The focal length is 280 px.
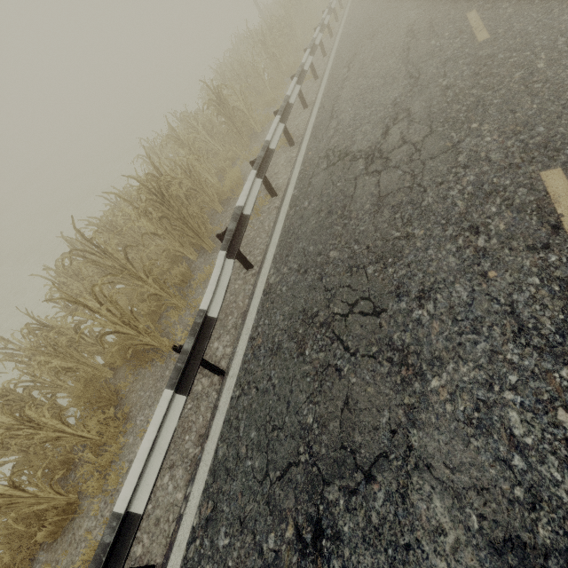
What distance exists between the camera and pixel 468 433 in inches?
84.4

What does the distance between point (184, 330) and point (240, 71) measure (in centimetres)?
1131

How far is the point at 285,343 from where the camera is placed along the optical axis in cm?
353

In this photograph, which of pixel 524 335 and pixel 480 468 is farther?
pixel 524 335

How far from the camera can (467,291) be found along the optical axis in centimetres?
276

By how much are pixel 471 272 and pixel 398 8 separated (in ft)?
34.8

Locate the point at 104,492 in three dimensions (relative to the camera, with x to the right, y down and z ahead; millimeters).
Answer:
(-2409, 2790, 3807)

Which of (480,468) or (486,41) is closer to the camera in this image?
(480,468)

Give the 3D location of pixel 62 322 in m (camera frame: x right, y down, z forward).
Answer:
(-4.43, 0.77, 5.68)

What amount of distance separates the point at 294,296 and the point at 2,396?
18.2ft

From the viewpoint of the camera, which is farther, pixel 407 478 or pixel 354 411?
pixel 354 411

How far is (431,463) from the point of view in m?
2.14

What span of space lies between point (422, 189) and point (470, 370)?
251 centimetres

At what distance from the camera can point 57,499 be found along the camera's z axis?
3.74m

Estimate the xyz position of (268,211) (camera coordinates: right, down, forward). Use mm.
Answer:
(-326, -1519, 5965)

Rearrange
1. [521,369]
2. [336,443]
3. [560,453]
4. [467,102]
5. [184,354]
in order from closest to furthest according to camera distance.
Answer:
[560,453] → [521,369] → [336,443] → [184,354] → [467,102]

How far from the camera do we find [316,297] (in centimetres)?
370

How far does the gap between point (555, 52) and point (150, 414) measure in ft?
26.2

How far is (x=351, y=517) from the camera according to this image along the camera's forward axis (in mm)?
2205

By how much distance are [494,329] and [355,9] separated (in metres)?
15.1

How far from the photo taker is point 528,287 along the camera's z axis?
8.26 feet

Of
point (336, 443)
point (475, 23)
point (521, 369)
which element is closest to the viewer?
point (521, 369)

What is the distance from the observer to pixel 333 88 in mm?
7828
